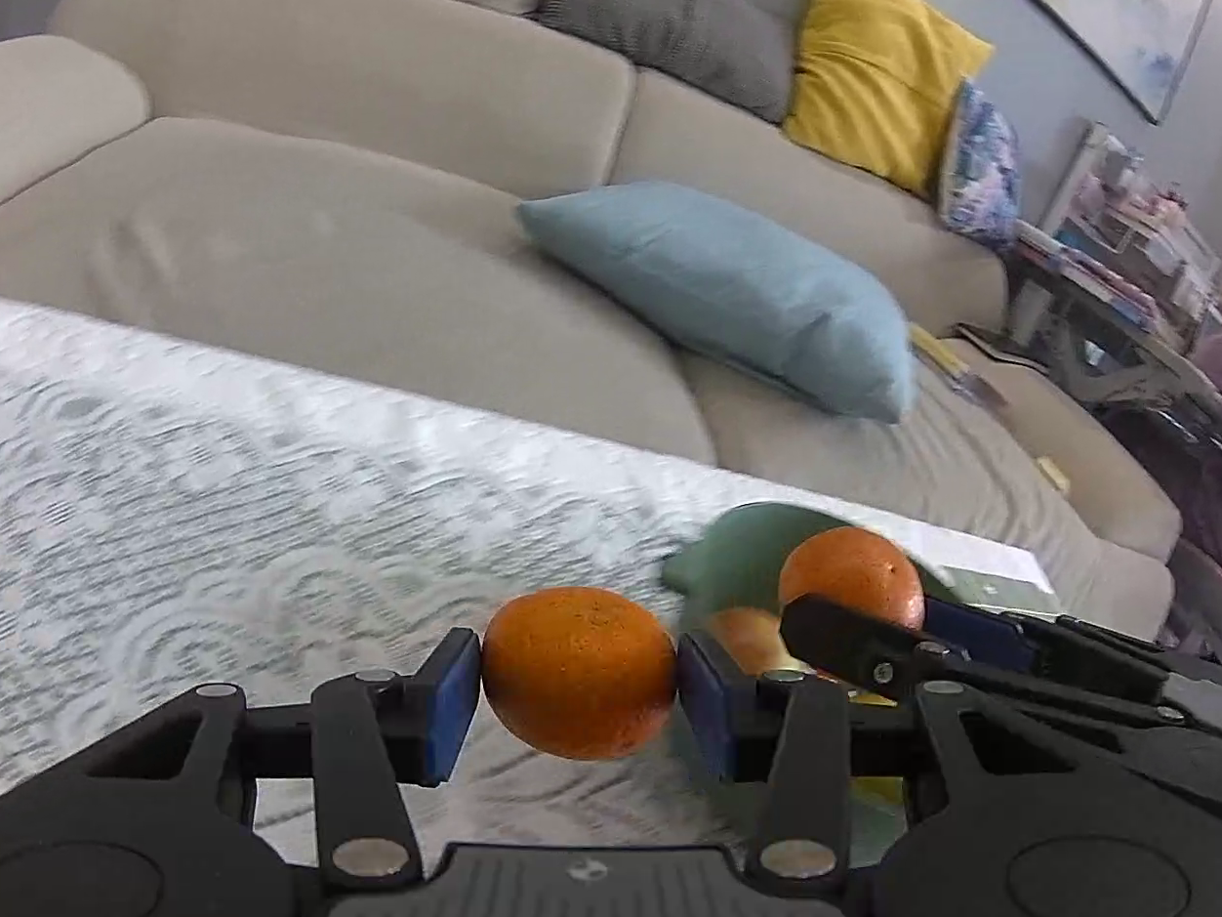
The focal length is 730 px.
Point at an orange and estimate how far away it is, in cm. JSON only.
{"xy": [580, 664], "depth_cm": 13.4}
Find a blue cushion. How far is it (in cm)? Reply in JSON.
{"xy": [731, 285], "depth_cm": 71.1}
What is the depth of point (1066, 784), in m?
0.062
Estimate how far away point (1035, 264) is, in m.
1.435
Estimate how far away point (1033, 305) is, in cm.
149.3
